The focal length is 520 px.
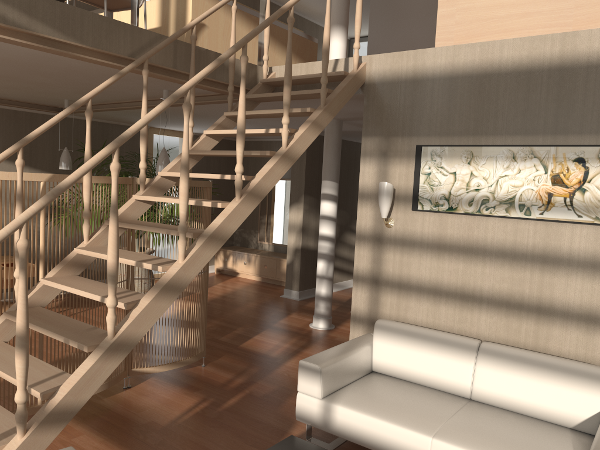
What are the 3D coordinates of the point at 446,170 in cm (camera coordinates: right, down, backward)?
(106, -39, -374)

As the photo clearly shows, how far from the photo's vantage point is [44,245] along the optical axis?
328 centimetres

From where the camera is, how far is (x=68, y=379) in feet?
7.80

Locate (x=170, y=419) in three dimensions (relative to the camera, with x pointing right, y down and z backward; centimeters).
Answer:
(-89, 134, -357)

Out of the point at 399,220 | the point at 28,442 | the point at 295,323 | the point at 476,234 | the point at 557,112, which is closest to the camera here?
the point at 28,442

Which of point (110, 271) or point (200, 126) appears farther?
point (200, 126)

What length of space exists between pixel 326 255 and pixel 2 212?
13.1ft

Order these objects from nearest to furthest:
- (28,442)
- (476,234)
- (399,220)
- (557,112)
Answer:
(28,442)
(557,112)
(476,234)
(399,220)

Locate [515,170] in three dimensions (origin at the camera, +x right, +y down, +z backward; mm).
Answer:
(1434, -365, -3461)

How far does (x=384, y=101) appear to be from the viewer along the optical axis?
159 inches

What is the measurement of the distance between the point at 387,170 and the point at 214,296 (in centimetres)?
412

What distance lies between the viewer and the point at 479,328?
3653 millimetres

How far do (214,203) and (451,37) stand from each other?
7.33 ft

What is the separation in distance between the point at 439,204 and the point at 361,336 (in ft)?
3.68

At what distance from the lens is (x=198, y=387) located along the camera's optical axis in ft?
13.6

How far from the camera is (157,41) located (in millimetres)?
3793

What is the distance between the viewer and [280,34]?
6434mm

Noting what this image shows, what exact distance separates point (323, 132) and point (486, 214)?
414 cm

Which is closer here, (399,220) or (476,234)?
(476,234)

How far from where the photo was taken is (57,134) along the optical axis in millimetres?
6799

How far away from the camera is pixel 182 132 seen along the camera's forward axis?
27.8 ft

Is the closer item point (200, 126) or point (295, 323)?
point (295, 323)

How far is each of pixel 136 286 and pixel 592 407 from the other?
5016mm
